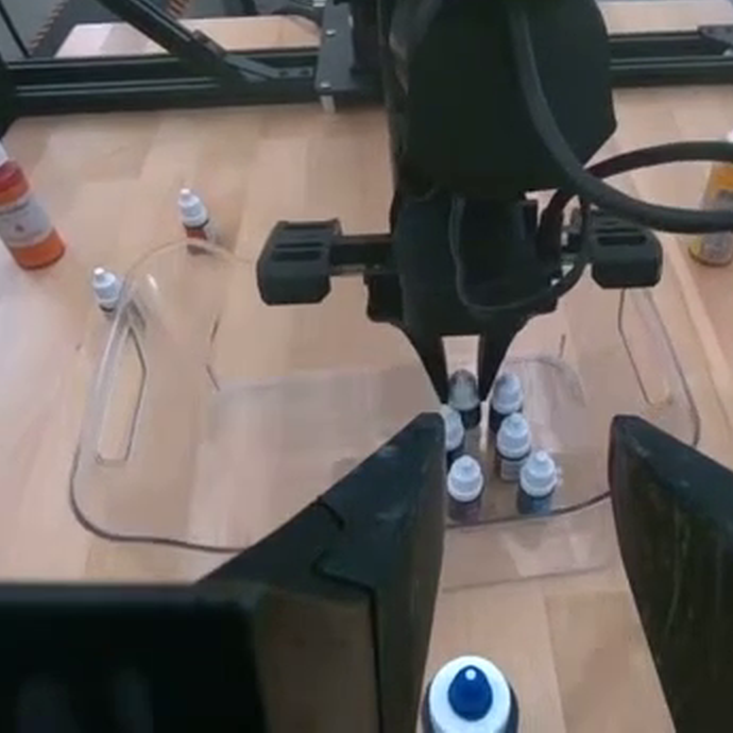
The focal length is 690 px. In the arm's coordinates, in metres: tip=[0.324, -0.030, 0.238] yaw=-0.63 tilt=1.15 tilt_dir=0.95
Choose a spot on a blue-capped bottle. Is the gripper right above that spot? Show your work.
Blue-capped bottle: pixel (470, 704)
Where the gripper would land: below the image
Error right in the image ≈ -0.009 m
Error up in the image ≈ 0.014 m
Image right, in the arm's axes = (cos(yaw), sin(yaw)) = (cos(-0.63), sin(-0.63)) = (0.808, -0.589)
Image up, in the arm's axes = (-sin(yaw), cos(yaw)) = (0.589, 0.808)
Move = error right × image right + error up × image up = -0.009 × (0.808, -0.589) + 0.014 × (0.589, 0.808) = (0.001, 0.017) m
New position = tip + move = (0.324, -0.030) + (0.001, 0.017) = (0.325, -0.013) m
Length of the move = √(0.001² + 0.017²) = 0.017 m
Lined up (within 0.02 m)? 0.017 < 0.02, so yes
